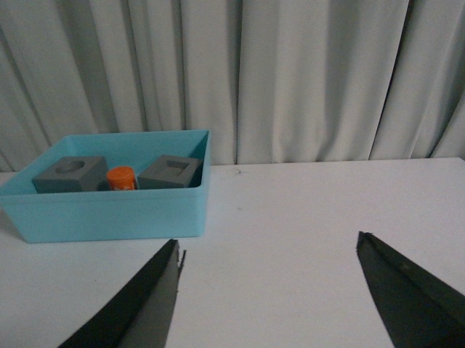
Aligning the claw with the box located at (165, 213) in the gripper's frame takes 11.4 cm to the left and 20.5 cm down.
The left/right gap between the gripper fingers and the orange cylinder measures 20.1 cm to the left.
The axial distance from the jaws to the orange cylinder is 35.4 cm.
